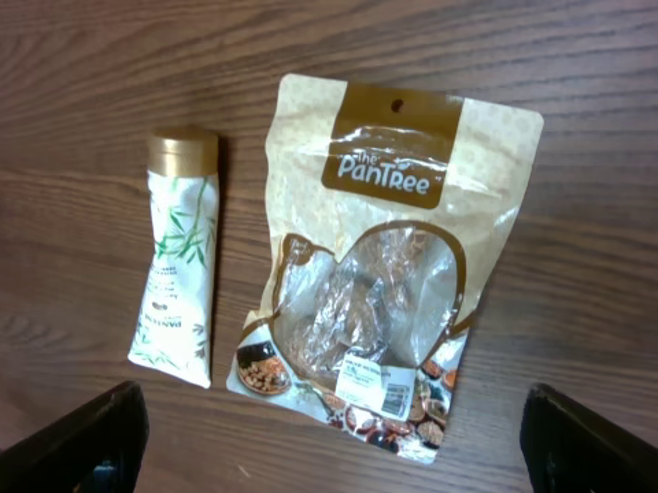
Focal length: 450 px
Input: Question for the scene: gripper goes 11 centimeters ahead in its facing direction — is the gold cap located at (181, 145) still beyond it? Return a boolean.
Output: true
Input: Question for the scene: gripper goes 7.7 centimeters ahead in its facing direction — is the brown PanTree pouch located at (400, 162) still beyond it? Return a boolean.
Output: true
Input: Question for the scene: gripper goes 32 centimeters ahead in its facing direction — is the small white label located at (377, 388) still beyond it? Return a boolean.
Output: false
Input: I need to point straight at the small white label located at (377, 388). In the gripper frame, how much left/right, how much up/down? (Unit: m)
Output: right: 0.028 meters, then down: 0.131 meters
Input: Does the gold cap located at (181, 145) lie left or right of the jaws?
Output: left
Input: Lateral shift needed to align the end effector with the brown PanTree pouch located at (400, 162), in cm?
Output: right: 3.9 centimeters
